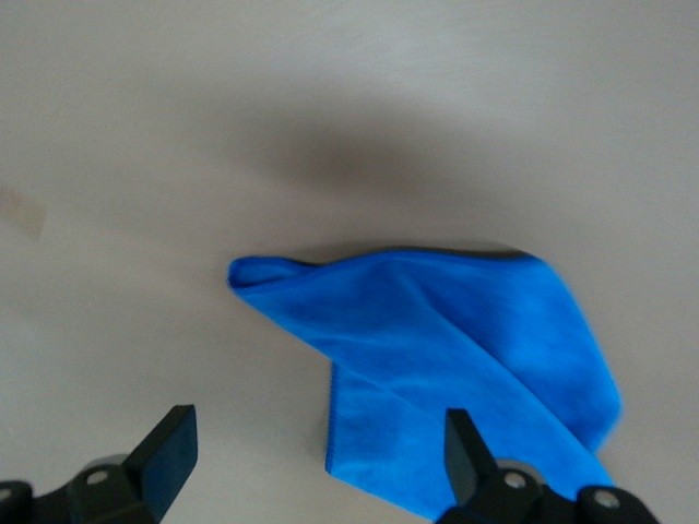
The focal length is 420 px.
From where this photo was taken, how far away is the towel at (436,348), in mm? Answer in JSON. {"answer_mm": 254}
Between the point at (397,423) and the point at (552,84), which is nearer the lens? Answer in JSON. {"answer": "point at (552,84)"}
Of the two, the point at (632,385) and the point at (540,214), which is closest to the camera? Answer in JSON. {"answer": "point at (540,214)"}
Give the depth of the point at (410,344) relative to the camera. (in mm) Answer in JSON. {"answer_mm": 254}
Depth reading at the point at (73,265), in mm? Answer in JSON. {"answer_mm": 265}
